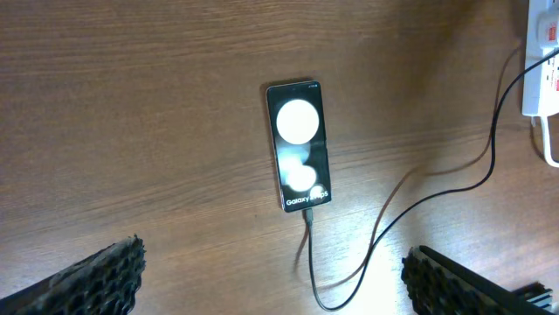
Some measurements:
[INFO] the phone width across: 6.9 cm.
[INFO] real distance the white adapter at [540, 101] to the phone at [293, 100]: 39.6 cm.
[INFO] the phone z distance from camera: 35.3 cm.
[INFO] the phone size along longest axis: 16.3 cm.
